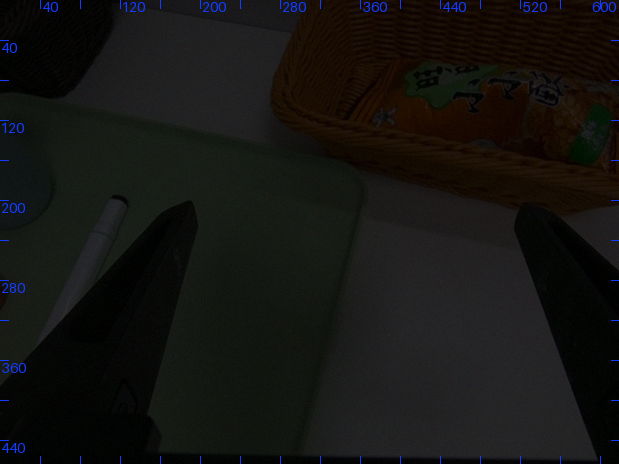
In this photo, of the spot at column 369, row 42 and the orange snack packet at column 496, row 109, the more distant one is the spot at column 369, row 42.
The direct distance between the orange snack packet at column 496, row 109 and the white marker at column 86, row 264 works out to 33.2 centimeters.
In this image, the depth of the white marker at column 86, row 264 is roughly 31.9 centimeters.
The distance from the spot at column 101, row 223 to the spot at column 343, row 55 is 26.4 centimeters.
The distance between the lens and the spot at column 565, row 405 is 27.7 centimeters.
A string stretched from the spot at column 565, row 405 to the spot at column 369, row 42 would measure 34.9 centimeters.
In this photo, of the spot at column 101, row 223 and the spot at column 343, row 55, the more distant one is the spot at column 343, row 55.
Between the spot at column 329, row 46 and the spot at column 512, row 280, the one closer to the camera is the spot at column 512, row 280.
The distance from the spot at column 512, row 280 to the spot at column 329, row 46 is 25.1 centimeters.
